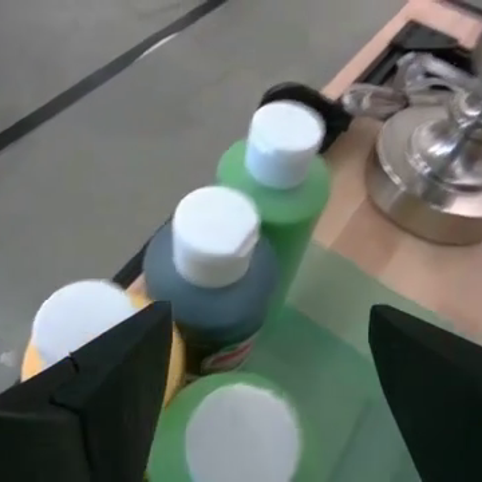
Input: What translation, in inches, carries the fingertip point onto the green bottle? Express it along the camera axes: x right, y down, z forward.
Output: [0.2, -1.9, 2.1]
